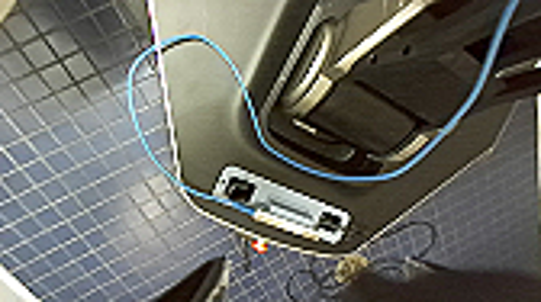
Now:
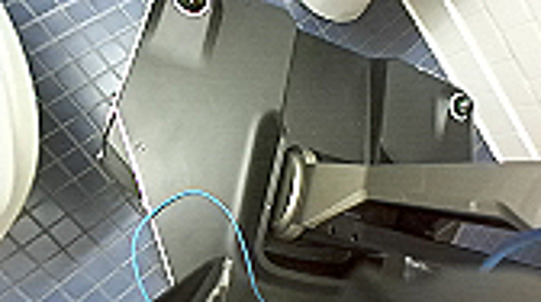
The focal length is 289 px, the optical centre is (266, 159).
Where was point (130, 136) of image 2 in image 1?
out of view
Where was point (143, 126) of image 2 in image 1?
out of view
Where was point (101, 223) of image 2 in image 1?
[114, 68]
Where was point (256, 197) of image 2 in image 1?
[272, 67]
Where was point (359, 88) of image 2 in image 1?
out of view
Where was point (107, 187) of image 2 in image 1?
[124, 31]
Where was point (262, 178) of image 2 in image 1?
[284, 47]
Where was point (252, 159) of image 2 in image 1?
[279, 23]
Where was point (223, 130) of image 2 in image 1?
out of view
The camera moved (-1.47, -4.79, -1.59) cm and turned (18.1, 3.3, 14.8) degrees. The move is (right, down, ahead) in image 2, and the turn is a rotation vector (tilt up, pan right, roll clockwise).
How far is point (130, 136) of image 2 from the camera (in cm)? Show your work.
Same point in image 1: out of view, so can't triangulate
Depth ≈ 38.6 cm
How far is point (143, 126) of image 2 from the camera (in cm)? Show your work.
Same point in image 1: out of view, so can't triangulate
Depth ≈ 39.2 cm
